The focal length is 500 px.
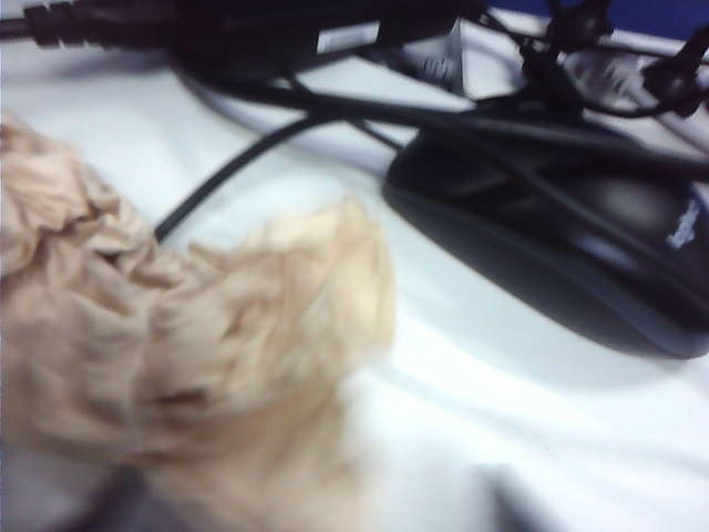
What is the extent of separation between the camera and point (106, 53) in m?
0.177

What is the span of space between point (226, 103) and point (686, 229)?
5.57 inches

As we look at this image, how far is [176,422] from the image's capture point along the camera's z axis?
0.101m

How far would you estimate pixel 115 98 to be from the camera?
0.545ft

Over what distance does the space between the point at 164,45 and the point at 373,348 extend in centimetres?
12.8

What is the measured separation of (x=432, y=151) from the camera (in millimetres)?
148

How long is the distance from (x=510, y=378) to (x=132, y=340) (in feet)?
0.298

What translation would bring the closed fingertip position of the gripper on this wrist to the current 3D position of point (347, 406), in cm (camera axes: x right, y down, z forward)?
(0.5, -0.5, 2.6)

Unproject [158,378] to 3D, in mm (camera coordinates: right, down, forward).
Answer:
(-41, 22, 102)

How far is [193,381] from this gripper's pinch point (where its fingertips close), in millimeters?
30

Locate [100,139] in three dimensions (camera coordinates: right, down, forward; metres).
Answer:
(-0.081, -0.039, 0.155)

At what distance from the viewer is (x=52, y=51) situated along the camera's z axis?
0.173 m

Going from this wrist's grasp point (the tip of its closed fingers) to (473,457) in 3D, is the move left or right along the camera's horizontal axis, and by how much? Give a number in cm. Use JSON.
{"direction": "right", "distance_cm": 3.5}

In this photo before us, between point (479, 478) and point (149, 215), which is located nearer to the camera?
point (479, 478)

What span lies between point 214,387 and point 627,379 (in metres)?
0.106

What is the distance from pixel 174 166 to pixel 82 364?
0.071 meters

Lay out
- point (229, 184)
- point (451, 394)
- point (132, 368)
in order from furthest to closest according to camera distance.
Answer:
point (229, 184), point (451, 394), point (132, 368)

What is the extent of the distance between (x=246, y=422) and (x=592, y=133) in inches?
4.33

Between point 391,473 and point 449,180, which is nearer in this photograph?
point 391,473

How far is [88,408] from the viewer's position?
0.098 meters

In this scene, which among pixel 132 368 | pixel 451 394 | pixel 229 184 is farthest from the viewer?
pixel 229 184

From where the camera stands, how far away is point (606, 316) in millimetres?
131

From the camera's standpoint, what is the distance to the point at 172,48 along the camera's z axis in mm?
173

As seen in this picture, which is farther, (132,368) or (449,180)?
(449,180)

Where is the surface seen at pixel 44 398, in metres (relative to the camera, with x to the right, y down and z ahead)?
(-0.062, 0.025, 0.098)

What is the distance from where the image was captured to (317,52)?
0.192 meters
